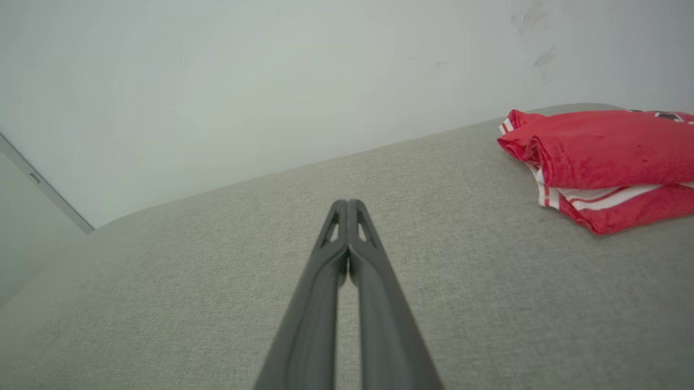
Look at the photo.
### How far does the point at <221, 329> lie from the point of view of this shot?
It's roughly 236 millimetres from the lens.

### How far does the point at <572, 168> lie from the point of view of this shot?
It's roughly 211 millimetres from the lens.

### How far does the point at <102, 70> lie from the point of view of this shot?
It's roughly 632 millimetres from the lens.

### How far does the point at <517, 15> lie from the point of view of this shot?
It's roughly 493 millimetres from the lens.

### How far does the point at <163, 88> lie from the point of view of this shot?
It's roughly 643 millimetres from the lens.

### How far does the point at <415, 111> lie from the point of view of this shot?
It's roughly 610 millimetres from the lens.

